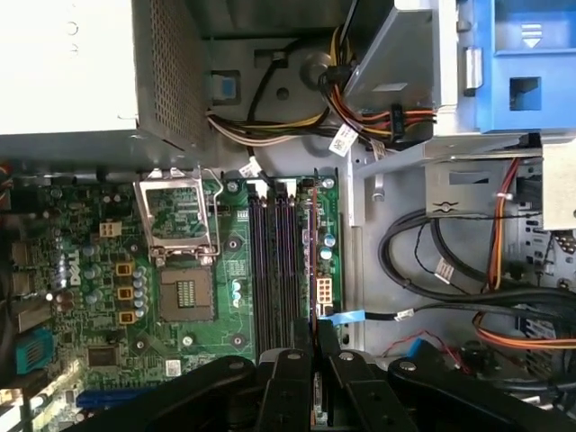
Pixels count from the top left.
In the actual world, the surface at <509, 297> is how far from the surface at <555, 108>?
170 mm
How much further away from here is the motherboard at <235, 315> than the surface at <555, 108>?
155 mm
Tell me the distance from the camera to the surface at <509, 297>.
244 mm
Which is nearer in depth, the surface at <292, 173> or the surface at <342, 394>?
the surface at <342, 394>
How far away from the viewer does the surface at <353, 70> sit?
196 mm
